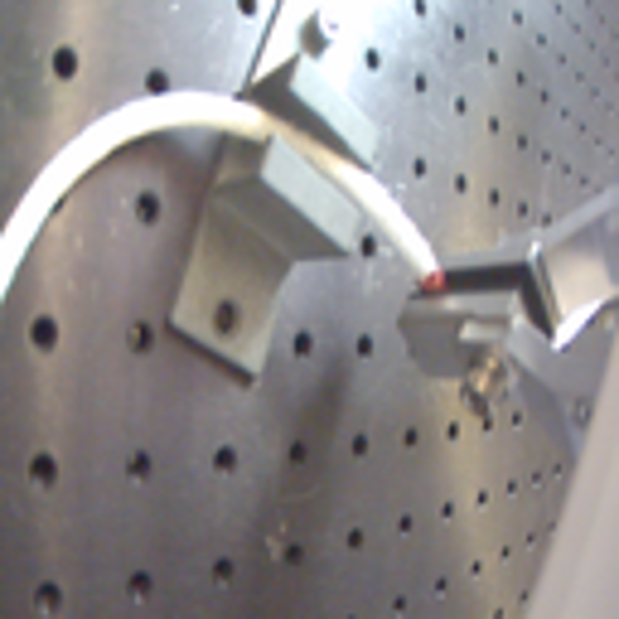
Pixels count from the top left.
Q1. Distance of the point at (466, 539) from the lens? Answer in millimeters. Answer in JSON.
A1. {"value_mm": 205}

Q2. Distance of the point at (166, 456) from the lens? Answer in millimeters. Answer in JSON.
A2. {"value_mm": 128}

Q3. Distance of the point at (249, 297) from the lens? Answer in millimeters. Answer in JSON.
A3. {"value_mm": 138}

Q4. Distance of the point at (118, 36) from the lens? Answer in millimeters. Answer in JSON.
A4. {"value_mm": 117}

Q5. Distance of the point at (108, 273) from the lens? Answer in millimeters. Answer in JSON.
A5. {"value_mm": 118}

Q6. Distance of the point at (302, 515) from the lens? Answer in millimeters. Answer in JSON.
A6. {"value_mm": 154}

